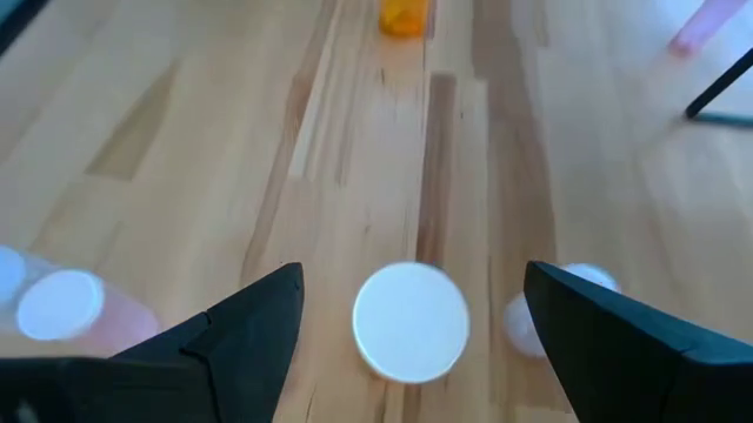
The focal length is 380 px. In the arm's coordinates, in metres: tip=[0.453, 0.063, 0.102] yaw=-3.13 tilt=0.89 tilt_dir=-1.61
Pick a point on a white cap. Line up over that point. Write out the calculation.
White cap: pixel (412, 320)
Where the gripper would land: (406, 316)
Gap right in the image ≈ 0.002 m
Gap up in the image ≈ -0.002 m
Image right, in the arm's axes = (cos(yaw), sin(yaw)) = (cos(-3.13), sin(-3.13)) = (-1.000, -0.012)
Image up, in the arm's axes = (-sin(yaw), cos(yaw)) = (0.012, -1.000)
Move = gap right × image right + gap up × image up = 0.002 × (-1.000, -0.012) + (-0.002) × (0.012, -1.000) = (-0.002, 0.002) m
New position = tip + move = (0.453, 0.063) + (-0.002, 0.002) = (0.451, 0.065) m
Length of the move = √((-0.002)² + 0.002²) = 0.003 m
Lined up to begin with (within 0.02 m)? 0.003 < 0.02, so yes
